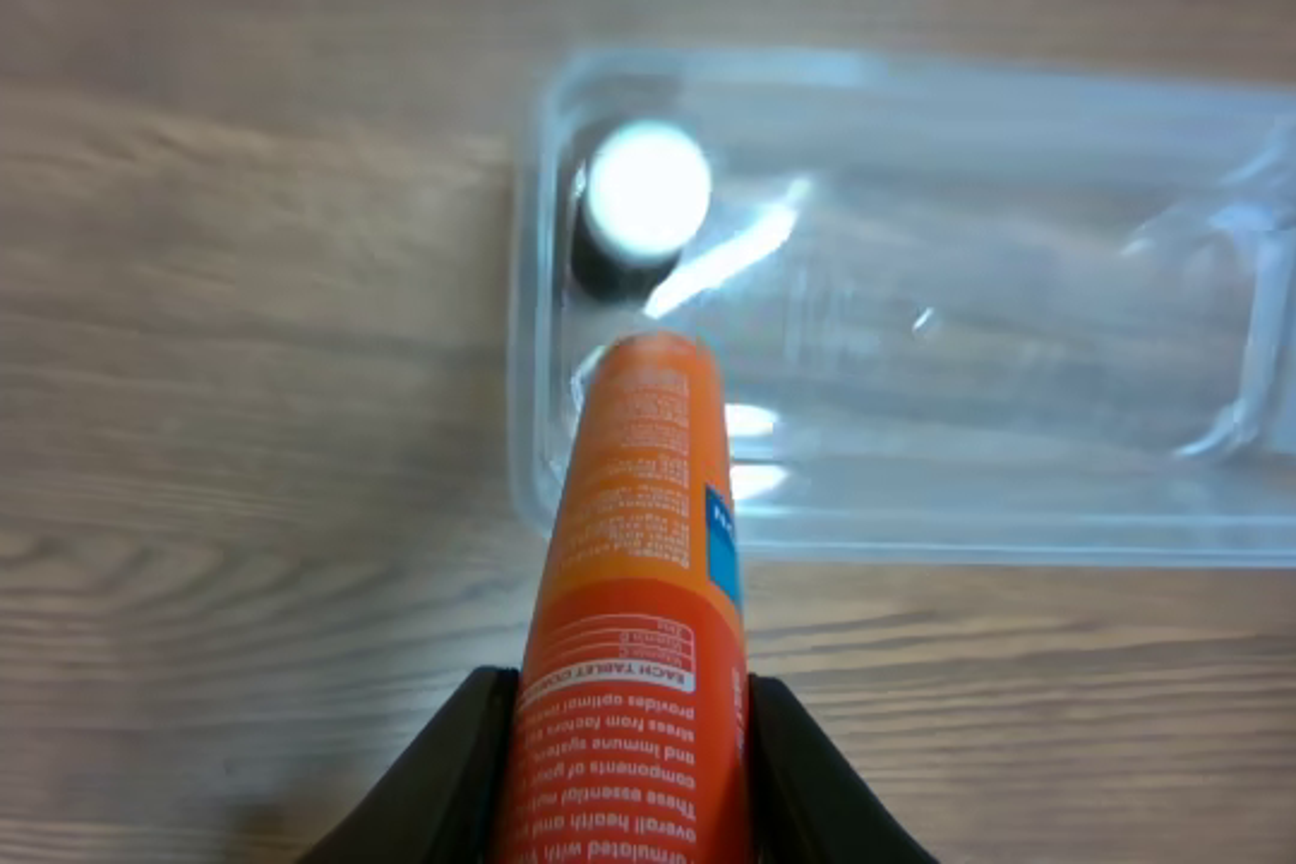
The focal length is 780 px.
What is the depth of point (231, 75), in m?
0.272
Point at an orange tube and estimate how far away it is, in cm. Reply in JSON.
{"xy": [627, 769], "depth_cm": 7.1}
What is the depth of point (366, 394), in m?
0.294
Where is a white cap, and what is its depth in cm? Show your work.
Pixel: (649, 169)
Edges: (636, 265), (657, 120)
Span in pixels = √((657 - 636)² + (265 - 120)²) = 147 px
True span ≈ 3.3 cm
Depth = focal length · true span / span in pixels = 780 · 3.3 / 147 = 17.5 cm
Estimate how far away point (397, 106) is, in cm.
27.8
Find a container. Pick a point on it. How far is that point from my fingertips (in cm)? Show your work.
Where the fingertips would meet: at (614, 710), depth ≈ 9.5 cm
Container: at (1028, 279), depth ≈ 30.9 cm
Forward = object depth - fingertip depth = 30.9 - 9.5 = 21.4 cm
Right of the fingertips ≈ 16.3 cm
Down from the fingertips ≈ -9.5 cm
Straight-line distance = √(forward² + right² + down²) = √(21.4² + 16.3² + (-9.5)²) = 28.5 cm
